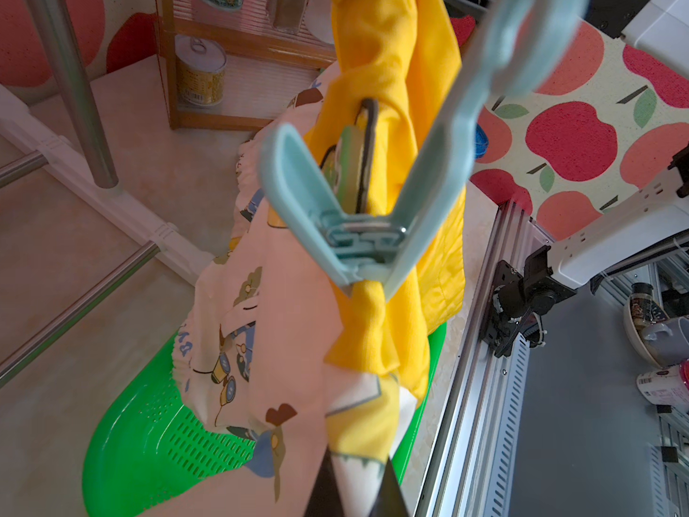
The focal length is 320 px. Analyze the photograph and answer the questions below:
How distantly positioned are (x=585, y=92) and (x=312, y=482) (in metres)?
0.793

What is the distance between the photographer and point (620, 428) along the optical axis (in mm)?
631

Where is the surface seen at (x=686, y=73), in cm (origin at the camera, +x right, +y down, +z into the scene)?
(27.8, -14.1, 24.6)

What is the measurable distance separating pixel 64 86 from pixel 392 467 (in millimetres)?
351

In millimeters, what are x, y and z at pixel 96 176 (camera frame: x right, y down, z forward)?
(-269, -84, 352)

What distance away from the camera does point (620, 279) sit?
0.829 m

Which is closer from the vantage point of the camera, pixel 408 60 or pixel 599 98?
pixel 408 60

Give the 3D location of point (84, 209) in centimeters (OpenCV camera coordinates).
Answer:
(-32.0, -5.6, 40.1)

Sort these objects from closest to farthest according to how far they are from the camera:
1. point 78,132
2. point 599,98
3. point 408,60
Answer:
1. point 408,60
2. point 78,132
3. point 599,98

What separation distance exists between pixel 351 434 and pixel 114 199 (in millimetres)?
428

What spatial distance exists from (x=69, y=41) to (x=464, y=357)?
0.606 metres

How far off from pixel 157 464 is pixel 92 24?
0.545 meters

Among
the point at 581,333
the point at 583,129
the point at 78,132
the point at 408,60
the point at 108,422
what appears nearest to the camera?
the point at 408,60

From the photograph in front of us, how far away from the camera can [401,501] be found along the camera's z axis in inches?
2.54

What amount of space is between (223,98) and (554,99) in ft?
2.122

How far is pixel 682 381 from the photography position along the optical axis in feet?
2.076

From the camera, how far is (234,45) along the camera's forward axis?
0.412 m

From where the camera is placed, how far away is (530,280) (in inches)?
20.88

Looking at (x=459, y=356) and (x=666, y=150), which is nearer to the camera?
(x=459, y=356)

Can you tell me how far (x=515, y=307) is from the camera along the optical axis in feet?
1.887

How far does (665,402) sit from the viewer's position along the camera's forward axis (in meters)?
0.676

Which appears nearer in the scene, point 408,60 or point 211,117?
point 408,60

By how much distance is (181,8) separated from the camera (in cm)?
39.3
